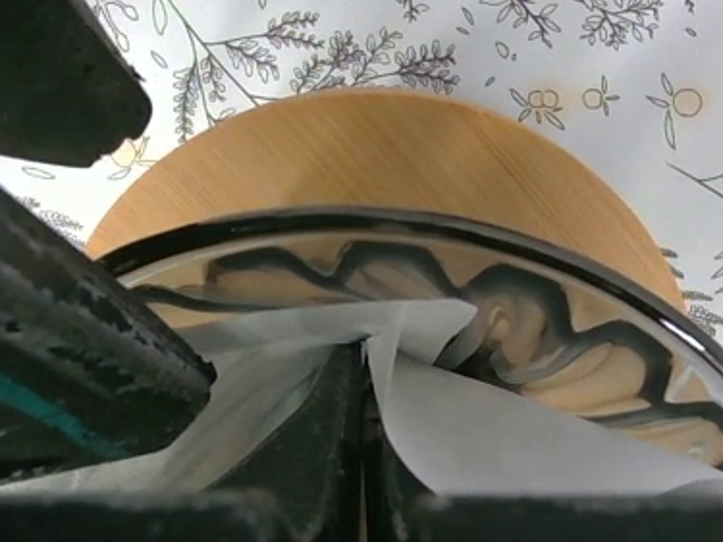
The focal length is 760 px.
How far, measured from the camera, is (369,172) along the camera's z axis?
4.97 inches

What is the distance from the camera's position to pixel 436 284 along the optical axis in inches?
4.96

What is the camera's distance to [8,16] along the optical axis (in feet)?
0.26

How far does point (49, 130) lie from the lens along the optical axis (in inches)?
3.68

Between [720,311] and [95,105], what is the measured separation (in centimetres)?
20.9

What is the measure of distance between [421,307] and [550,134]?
4.79 inches

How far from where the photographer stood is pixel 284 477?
84 mm

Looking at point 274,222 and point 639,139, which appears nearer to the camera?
point 274,222

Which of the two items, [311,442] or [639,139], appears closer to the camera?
[311,442]

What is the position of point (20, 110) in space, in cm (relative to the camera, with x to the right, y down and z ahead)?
(-4.0, -1.9, 8.9)

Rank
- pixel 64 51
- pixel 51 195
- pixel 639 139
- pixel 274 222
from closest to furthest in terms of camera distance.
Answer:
pixel 64 51
pixel 274 222
pixel 639 139
pixel 51 195

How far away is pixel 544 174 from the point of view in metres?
0.13

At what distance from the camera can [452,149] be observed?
4.94 inches

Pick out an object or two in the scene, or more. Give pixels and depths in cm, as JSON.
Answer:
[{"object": "white coffee filter", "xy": [471, 433], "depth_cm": 9.8}, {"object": "dripper", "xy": [374, 145], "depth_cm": 12.6}]

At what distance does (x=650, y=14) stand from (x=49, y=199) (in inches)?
7.65

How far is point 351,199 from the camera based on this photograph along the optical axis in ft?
0.42

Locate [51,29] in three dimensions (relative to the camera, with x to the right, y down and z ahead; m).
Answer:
(-0.034, -0.026, 0.083)

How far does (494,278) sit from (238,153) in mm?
48
